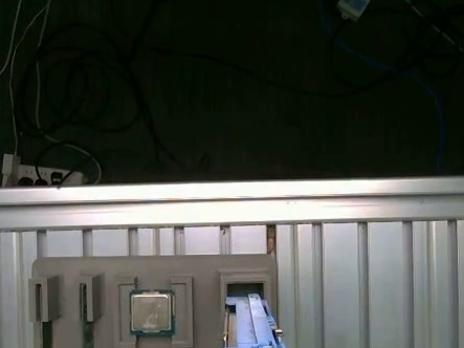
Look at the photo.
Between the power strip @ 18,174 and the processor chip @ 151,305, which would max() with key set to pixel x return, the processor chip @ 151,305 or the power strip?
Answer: the processor chip
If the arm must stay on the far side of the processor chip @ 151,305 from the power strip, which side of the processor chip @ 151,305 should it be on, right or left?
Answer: right
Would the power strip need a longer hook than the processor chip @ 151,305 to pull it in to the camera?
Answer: yes
